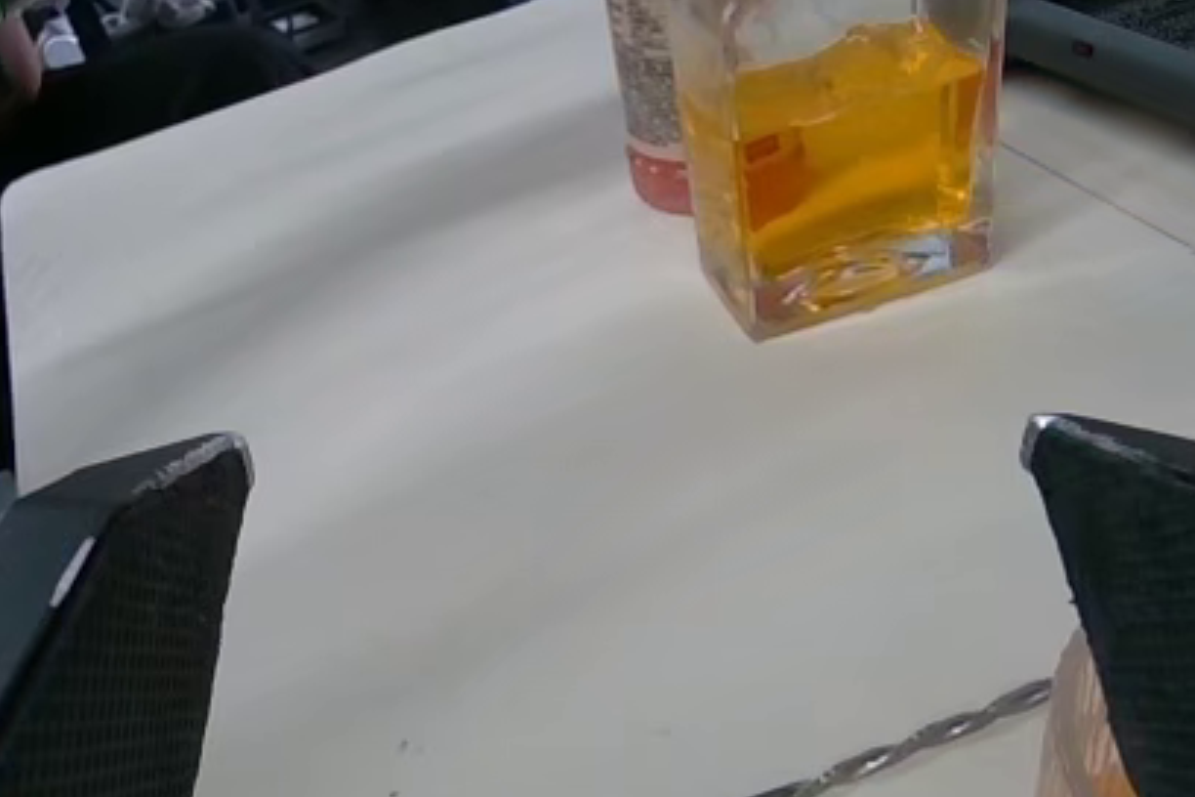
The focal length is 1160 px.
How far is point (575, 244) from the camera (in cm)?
45.2
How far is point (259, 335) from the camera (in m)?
0.438
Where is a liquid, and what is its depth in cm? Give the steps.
Position in the image: (839, 159)
Opposite edges: (697, 218), (988, 128)
Size in pixels = √((988 - 697)² + (218 - 128)²) = 305 px
Real size ≈ 9.5 cm
Depth = focal length × real size / size in pixels = 1160 × 9.5 / 305 = 36.1 cm
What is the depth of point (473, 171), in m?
0.511
